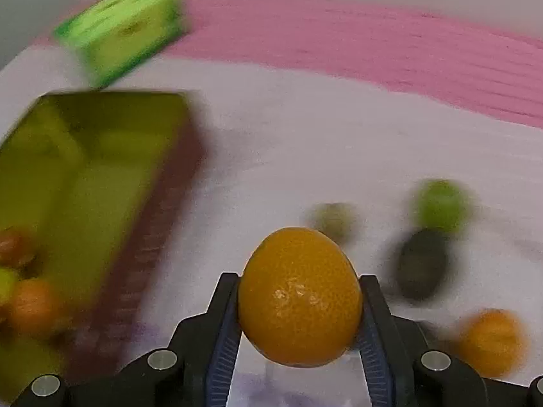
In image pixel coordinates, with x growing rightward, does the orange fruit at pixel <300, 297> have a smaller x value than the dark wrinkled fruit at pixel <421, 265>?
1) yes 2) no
1
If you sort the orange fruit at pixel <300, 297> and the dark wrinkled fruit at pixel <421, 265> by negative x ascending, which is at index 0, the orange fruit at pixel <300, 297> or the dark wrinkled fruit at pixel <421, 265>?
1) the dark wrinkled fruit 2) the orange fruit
1
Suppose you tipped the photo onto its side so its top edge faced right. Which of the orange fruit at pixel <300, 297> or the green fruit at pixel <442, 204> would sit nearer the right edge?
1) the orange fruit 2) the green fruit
2
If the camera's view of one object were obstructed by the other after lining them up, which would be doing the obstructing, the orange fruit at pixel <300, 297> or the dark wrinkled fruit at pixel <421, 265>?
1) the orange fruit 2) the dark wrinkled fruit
1
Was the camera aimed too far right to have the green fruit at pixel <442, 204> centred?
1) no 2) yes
1
